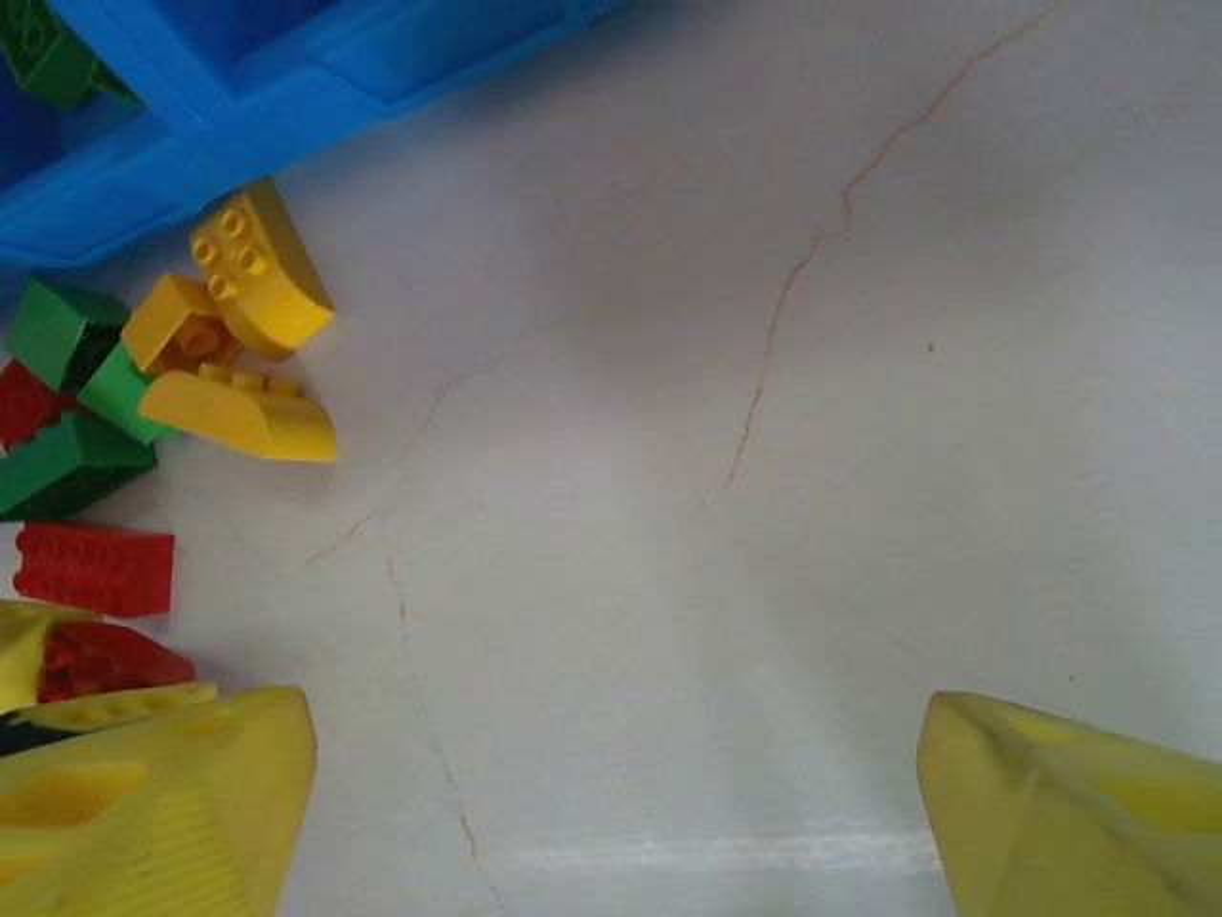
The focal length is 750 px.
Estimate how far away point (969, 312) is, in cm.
19.5
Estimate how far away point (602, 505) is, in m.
0.231
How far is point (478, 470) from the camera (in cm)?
24.8
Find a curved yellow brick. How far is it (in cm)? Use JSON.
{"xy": [249, 411], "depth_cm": 24.4}
